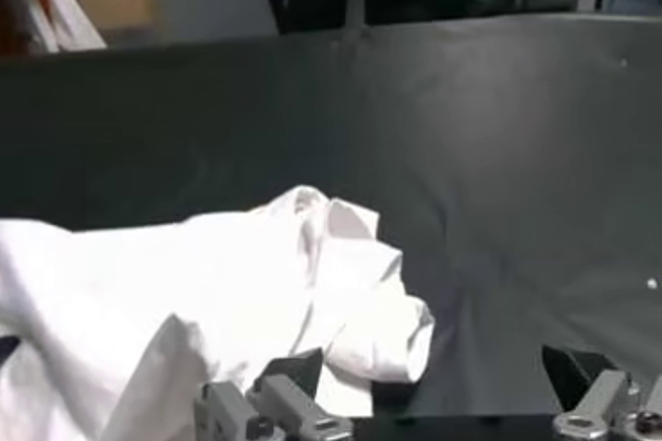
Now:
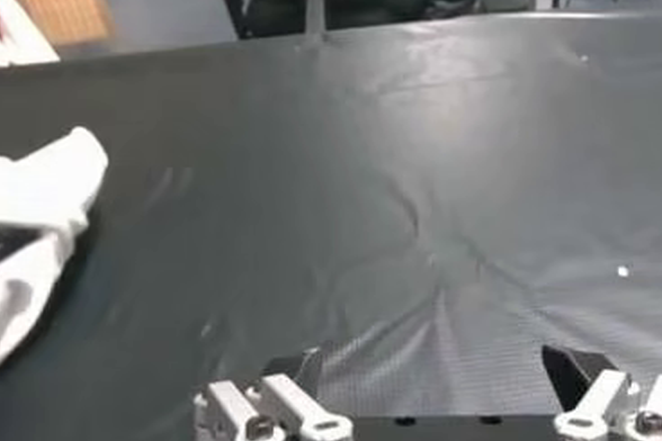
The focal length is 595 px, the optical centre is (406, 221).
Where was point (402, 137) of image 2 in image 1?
[434, 138]
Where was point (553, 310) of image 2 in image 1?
[578, 321]
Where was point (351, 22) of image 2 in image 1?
[390, 17]
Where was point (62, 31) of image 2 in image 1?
[109, 18]
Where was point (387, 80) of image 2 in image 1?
[423, 79]
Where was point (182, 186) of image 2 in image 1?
[217, 178]
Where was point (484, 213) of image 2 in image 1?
[513, 218]
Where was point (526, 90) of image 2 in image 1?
[561, 95]
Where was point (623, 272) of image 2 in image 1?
[652, 285]
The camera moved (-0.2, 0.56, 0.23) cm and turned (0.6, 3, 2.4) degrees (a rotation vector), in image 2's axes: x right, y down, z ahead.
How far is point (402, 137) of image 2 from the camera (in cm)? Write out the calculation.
In image 1: (434, 138)
Lens distortion: small
Corrected for the turn = (434, 138) rotated by (-0.6, -3, -2.4) degrees = (399, 144)
Shift in y = 144 - 137 = 7 px, too small to triangulate
Depth ≈ 48.3 cm
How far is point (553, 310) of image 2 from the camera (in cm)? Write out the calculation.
In image 1: (578, 321)
Lens distortion: small
Corrected for the turn = (578, 321) rotated by (-0.6, -3, -2.4) degrees = (549, 319)
Shift in y = 319 - 310 = 9 px, too small to triangulate
Depth ≈ 34.1 cm
